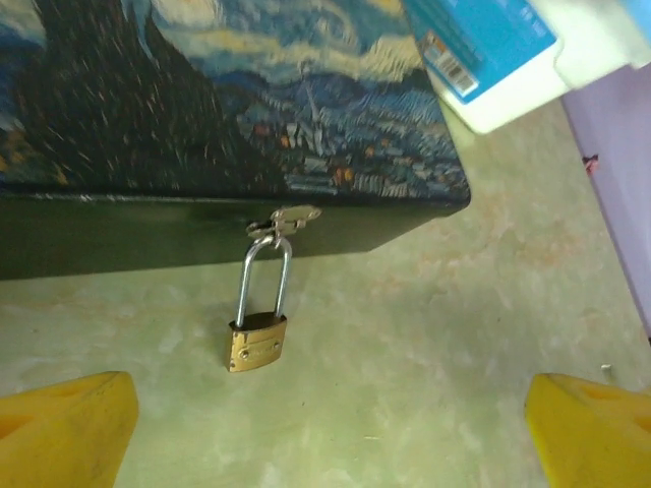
[request] What is the distance between the surface at (87, 429) and the surface at (31, 232), measured point to point? (Unit: centimeters) Round it.
[reply] They're about 8cm apart.
[request] Of the two, the surface at (82, 95) and the surface at (550, 394), which one is farther back?
[reply] The surface at (82, 95), by depth.
[request] Which is closer: the surface at (87, 429), the surface at (393, 470)?
[reply] The surface at (87, 429), by the look of it.
[request] Estimate the true distance between the surface at (550, 394) and the surface at (82, 95). (Unit: centimeters) Round it.
[reply] approx 15cm
[request] Between the surface at (393, 470) and the surface at (285, 79), how far is it? (Unit: centimeters) Round it.
[reply] 23cm
[request] What is the depth value of the surface at (431, 139)? (Unit: centimeters) Round it.
[reply] Looks like 23cm.
[request] How far off is the surface at (285, 79) from whoever took this picture? (Unit: centimeters) Round it.
[reply] Looks like 18cm.
